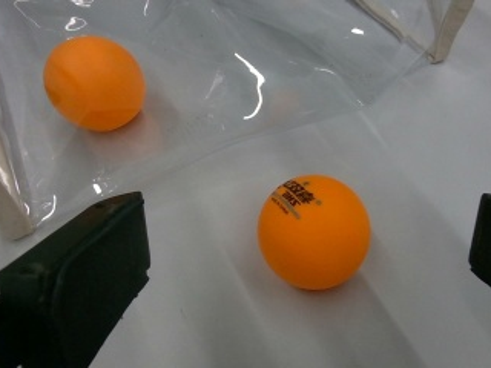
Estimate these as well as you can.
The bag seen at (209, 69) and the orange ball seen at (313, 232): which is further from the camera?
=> bag
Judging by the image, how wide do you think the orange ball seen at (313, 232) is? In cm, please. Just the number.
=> 3.7
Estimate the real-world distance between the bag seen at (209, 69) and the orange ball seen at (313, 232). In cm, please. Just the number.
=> 12.5
